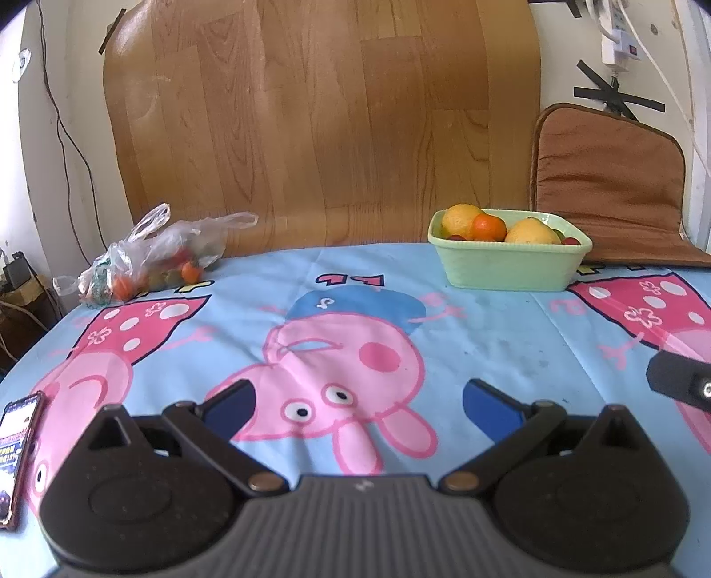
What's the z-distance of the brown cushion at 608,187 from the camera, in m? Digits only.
0.422
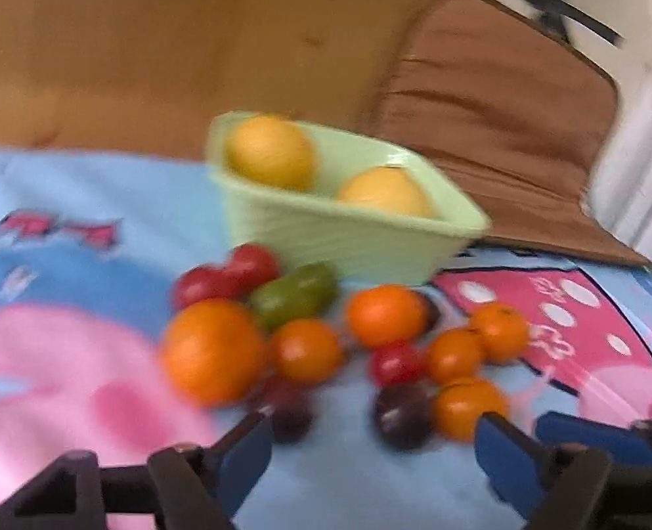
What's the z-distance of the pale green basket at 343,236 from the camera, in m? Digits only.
0.267
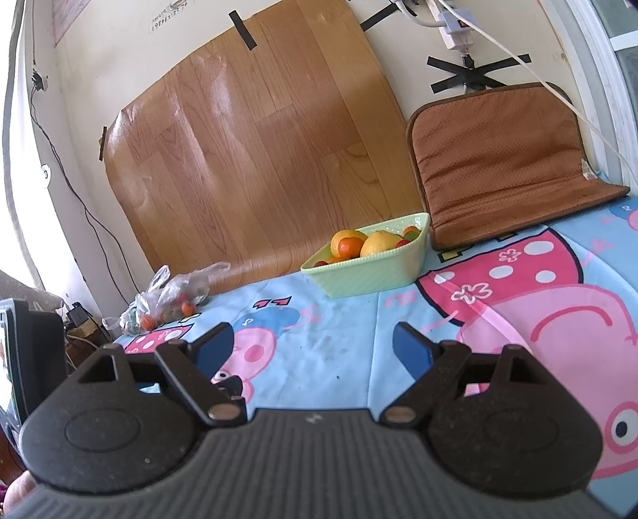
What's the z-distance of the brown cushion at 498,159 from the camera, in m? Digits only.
0.442
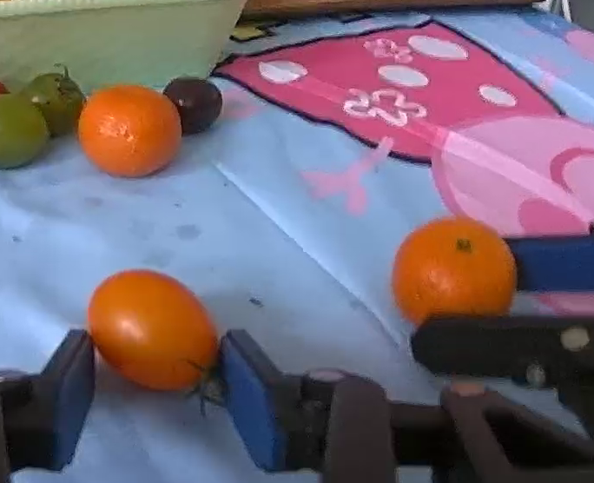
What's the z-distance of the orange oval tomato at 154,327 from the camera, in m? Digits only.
0.143
